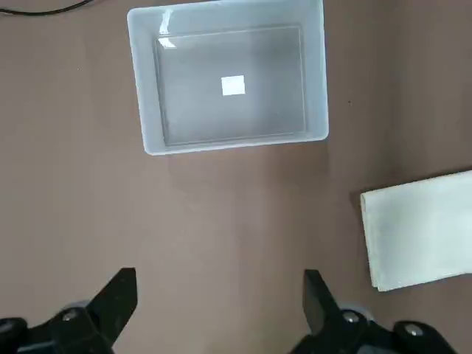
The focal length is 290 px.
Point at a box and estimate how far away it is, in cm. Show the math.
Pixel: (229, 144)
Edges: (135, 82), (325, 65)
Apparent size = √((325 - 135)² + (82 - 65)²) = 191 px
Actual size ≈ 32.8 cm
Depth = focal length × actual size / apparent size = 290 × 32.8 / 191 = 49.8 cm
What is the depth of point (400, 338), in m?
0.089
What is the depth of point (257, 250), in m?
0.628
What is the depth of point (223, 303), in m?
0.645
